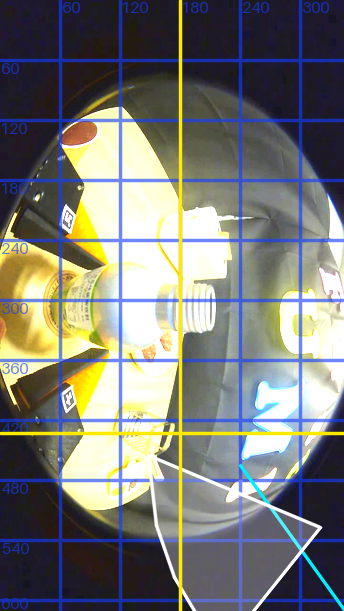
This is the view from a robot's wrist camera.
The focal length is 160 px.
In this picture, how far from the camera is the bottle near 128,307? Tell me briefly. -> Around 3.3 inches.
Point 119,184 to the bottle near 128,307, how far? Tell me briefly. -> Approximately 13.6 inches.
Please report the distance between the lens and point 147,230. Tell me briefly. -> Close to 14.0 inches.
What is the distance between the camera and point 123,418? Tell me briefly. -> 9.5 inches, roughly.
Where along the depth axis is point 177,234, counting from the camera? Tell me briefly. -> The camera is 14.6 inches from point 177,234.
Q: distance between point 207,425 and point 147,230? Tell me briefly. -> Around 26.7 inches.
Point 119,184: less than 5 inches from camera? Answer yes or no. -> No.
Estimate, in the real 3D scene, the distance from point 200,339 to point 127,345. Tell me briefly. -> Straight line: 22.3 inches.
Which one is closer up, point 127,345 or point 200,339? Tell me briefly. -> Point 127,345, I think.
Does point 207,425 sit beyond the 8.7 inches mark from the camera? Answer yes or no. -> Yes.
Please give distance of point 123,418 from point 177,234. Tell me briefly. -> Best guess: 17.5 inches.
